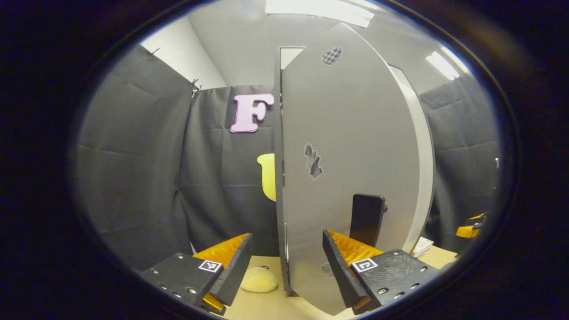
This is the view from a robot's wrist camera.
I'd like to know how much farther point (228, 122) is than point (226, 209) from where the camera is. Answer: 11.2 centimeters
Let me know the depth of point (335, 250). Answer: 8.8 centimeters
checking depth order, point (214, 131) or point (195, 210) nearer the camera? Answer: point (195, 210)
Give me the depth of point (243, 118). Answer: 85.4 centimeters
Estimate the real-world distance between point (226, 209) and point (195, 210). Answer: 20.3 centimeters
